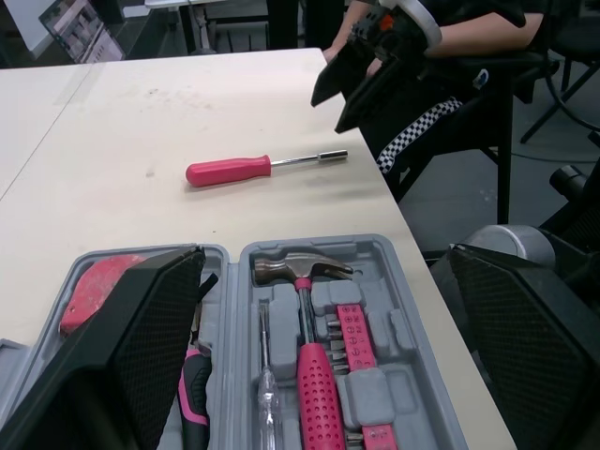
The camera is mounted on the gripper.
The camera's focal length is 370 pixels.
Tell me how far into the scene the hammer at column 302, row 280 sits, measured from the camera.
268 millimetres.

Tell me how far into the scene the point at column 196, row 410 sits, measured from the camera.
203 millimetres.

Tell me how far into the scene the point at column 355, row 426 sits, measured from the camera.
198 millimetres.

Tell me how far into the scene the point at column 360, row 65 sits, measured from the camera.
362 millimetres.

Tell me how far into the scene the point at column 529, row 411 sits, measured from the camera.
69 millimetres.

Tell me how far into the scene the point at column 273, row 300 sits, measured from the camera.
261 millimetres.

